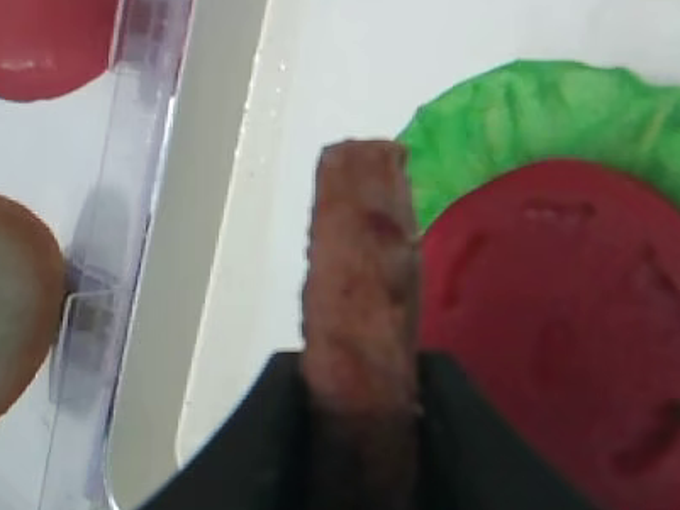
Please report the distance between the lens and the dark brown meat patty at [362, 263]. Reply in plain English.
In this image, the depth of the dark brown meat patty at [362, 263] is roughly 10.5 centimetres.
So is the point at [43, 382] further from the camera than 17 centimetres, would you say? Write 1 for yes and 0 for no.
1
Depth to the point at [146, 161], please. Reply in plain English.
From the lens, the point at [146, 161] is about 29.9 centimetres away.
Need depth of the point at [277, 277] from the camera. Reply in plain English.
The z-distance from the camera to the point at [277, 277] is 26.9 centimetres.
